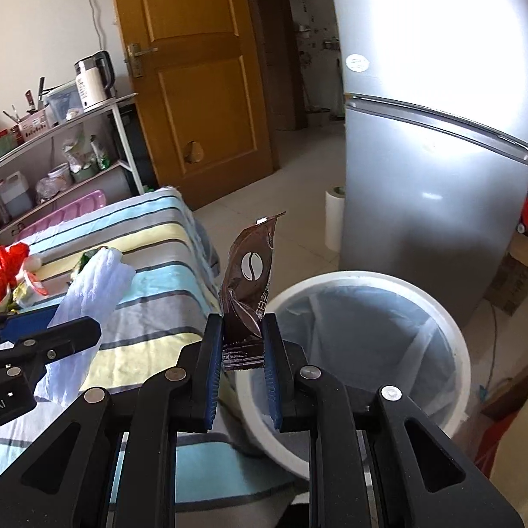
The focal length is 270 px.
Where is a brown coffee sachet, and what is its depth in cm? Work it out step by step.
Location: (248, 290)
Edge pixels: (235, 370), (255, 223)
Span in pixels = √((255 - 235)² + (370 - 223)²) = 148 px
True span ≈ 7.4 cm
Depth = focal length · true span / span in pixels = 270 · 7.4 / 148 = 13.5 cm
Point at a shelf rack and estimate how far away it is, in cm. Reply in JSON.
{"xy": [25, 161], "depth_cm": 103.2}
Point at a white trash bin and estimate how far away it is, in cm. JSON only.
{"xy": [457, 347], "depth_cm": 19.3}
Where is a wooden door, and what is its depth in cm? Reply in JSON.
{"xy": [198, 74], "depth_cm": 112.4}
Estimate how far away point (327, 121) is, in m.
2.865
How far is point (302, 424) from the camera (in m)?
0.065
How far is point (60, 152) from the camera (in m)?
1.154
